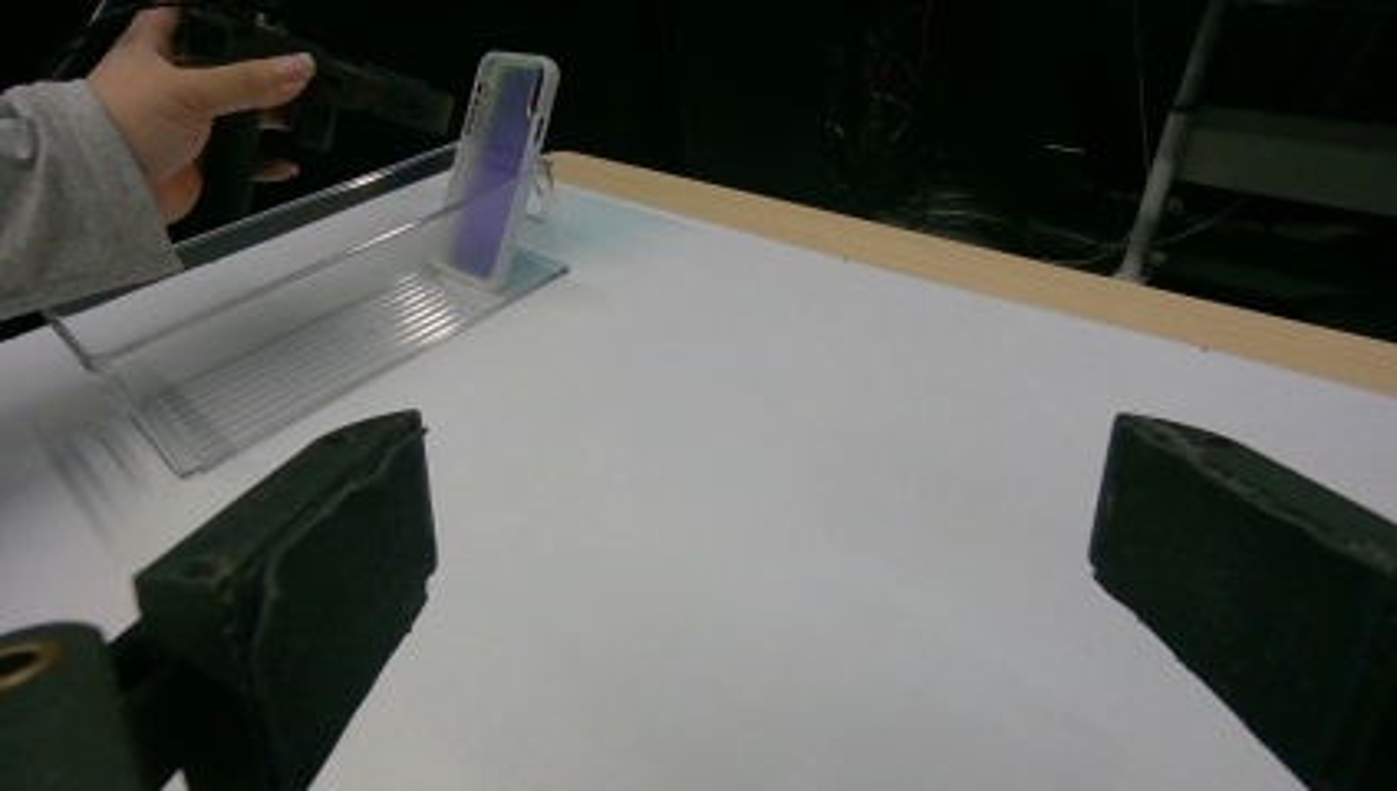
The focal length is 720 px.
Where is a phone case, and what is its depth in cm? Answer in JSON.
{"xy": [515, 74], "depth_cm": 44.9}
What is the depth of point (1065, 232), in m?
1.73
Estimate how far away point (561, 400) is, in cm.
36.6
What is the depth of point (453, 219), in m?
0.48
